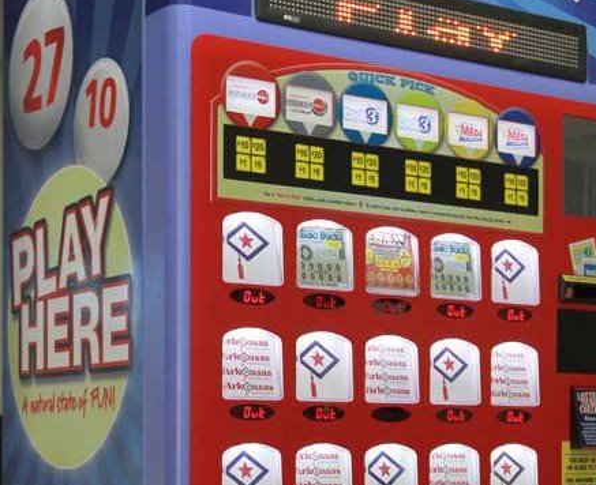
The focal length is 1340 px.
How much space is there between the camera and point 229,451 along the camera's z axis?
225cm

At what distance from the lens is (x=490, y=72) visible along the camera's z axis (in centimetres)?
267

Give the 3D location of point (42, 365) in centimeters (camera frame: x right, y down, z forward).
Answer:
(-49, 24, 258)

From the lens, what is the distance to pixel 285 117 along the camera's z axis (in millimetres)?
2371

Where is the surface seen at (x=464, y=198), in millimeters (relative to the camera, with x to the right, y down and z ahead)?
(323, -86, 2593)

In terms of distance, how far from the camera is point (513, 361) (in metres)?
2.63

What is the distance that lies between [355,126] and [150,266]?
483mm

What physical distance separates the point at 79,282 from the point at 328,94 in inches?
22.5

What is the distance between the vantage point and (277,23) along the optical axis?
2.38 meters

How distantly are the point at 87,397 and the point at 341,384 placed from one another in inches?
18.1

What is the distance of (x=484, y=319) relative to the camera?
2.60 m

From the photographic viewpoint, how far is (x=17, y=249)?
2696 mm

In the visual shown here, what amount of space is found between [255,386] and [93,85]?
0.64 m

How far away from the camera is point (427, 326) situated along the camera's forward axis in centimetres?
252

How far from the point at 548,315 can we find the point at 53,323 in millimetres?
979

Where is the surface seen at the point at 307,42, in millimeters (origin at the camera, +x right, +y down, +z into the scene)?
(17, -362, 2417)

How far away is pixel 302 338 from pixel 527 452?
0.59 m

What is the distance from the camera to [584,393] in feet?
8.93
